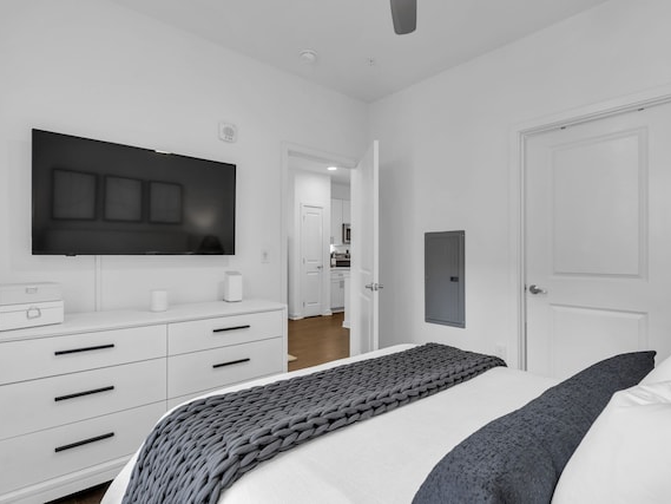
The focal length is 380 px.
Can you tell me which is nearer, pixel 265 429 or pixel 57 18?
pixel 265 429

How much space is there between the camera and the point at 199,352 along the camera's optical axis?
7.33 ft

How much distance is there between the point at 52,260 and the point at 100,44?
1358mm

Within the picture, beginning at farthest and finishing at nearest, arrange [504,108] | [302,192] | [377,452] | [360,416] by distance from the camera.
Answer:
1. [302,192]
2. [504,108]
3. [360,416]
4. [377,452]

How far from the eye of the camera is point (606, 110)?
7.78 feet

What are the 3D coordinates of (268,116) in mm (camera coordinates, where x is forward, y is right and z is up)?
(3161, -563, 1137)

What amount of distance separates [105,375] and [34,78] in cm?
171

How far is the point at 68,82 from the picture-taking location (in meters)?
2.23

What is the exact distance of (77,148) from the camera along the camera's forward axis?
218 centimetres

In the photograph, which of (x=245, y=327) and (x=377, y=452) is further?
(x=245, y=327)

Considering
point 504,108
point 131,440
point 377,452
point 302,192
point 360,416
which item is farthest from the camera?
point 302,192

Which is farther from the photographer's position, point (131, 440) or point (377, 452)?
point (131, 440)

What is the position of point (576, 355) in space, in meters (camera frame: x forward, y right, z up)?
(2.55, 1.63, -0.70)

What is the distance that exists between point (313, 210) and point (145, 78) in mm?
4317

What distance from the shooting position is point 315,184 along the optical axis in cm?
675

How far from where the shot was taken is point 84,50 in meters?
2.29

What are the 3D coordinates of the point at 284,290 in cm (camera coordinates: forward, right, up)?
(325, -44, -34)

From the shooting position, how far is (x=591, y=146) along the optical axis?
2493mm

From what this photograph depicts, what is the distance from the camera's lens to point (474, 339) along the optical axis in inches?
121

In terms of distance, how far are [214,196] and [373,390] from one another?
2.02 meters

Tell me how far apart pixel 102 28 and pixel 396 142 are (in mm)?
2473

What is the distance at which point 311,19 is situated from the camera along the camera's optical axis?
8.39 ft

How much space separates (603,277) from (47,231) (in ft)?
11.0
